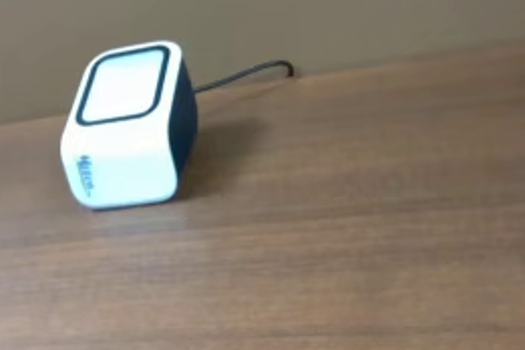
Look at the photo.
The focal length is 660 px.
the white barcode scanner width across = 105 mm.
